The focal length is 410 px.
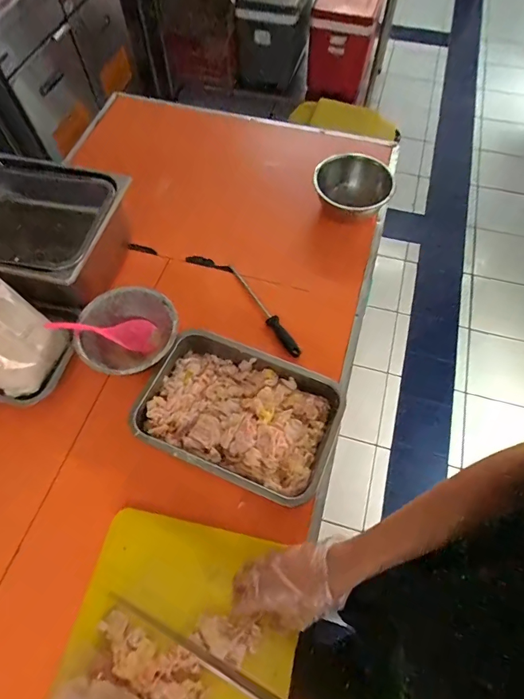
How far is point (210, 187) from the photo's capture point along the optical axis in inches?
45.88

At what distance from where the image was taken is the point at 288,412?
2.203 feet

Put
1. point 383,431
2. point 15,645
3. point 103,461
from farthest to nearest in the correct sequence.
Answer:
point 383,431, point 103,461, point 15,645

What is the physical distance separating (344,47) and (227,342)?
1.920 m

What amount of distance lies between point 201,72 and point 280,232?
1581mm

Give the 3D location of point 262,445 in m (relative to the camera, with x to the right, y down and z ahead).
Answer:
(0.001, 0.146, 0.624)

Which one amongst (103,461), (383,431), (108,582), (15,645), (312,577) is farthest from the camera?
(383,431)

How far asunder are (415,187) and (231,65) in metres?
1.125

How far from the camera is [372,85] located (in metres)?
2.223

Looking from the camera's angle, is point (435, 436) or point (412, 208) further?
point (412, 208)

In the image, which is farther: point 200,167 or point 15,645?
point 200,167

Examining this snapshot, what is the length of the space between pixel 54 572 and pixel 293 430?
497mm

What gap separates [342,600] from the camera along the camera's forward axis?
48.2 cm

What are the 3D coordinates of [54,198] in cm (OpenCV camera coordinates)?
(-41.0, -29.9, 81.0)

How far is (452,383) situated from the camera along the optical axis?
62.96 inches

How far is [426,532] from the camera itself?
469 mm

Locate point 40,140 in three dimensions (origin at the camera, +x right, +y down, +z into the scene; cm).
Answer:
(-87.3, -82.3, 161.6)

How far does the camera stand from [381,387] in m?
1.563

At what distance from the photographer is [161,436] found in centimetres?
66.2

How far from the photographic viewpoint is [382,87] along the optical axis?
2258mm

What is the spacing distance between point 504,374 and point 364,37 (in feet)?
4.931

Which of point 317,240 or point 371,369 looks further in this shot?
point 371,369

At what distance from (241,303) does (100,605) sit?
538mm
